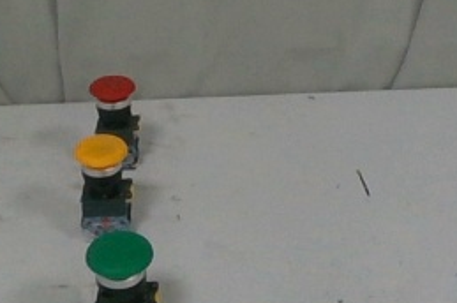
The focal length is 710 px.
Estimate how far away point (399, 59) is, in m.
0.689
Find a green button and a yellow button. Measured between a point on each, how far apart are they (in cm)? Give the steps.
Green button: pixel (119, 256), depth: about 39.3 cm
Yellow button: pixel (97, 150), depth: about 49.0 cm
Difference across the image: about 6.2 cm
Depth difference = 49.0 - 39.3 = 9.7 cm
Distance = sqrt(difference across the image^2 + depth difference^2) = sqrt(6.2^2 + 9.7^2) = 11.5 cm
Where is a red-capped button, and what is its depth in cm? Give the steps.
Location: (110, 88)
Edge pixels: (90, 89), (134, 89)
Apparent size = 134 - 90 = 44 px
Real size: about 3.6 cm
Depth = focal length * real size / apparent size = 710 * 3.6 / 44 = 58.1 cm
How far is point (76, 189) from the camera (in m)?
0.579
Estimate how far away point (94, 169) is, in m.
0.484
